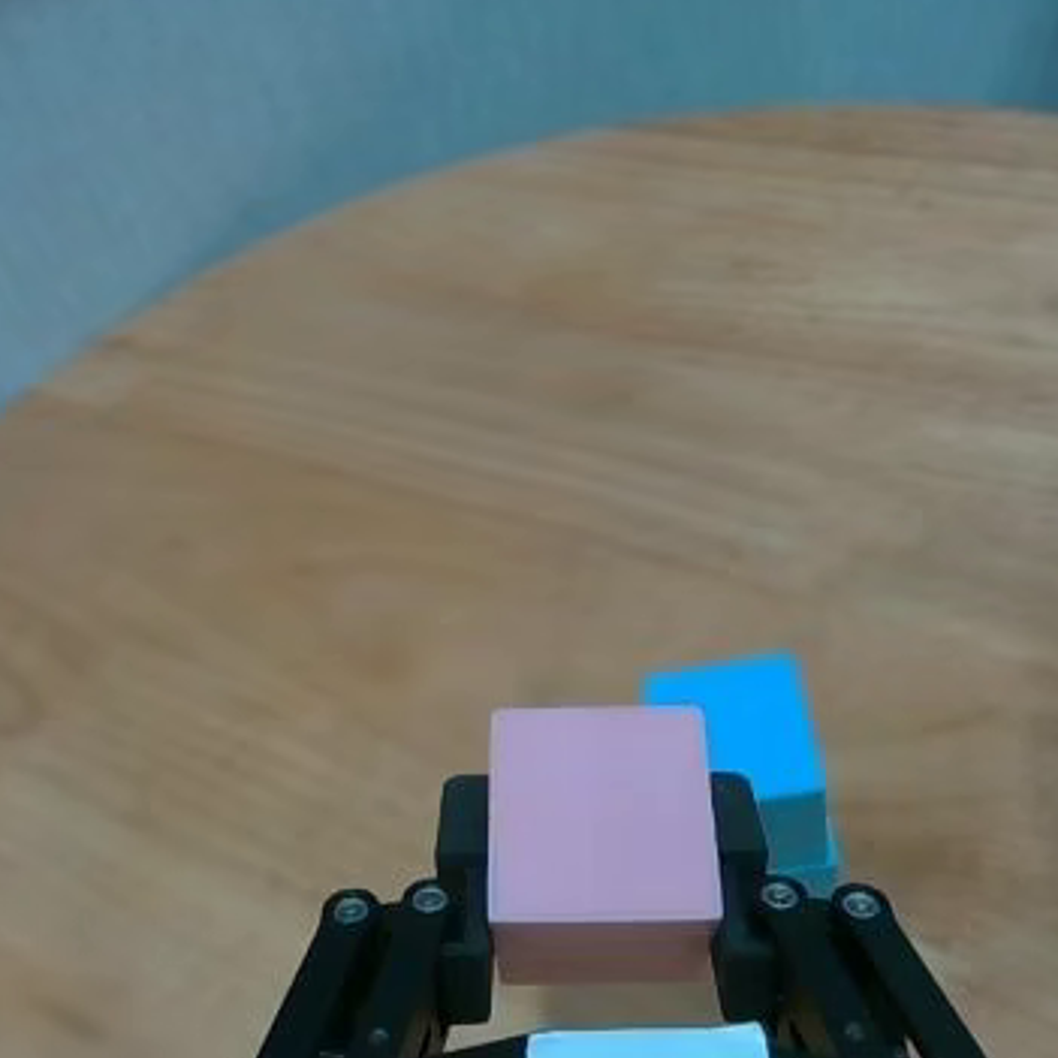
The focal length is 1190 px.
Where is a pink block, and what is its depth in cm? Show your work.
Pixel: (607, 893)
Edge pixels: (600, 711), (605, 982)
Apparent size = √((605 − 600)² + (982 − 711)²) = 271 px
Actual size ≈ 3.5 cm
Depth = focal length × actual size / apparent size = 1190 × 3.5 / 271 = 15.4 cm
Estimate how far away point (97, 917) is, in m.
0.28
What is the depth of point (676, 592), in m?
0.31
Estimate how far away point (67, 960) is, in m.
0.28
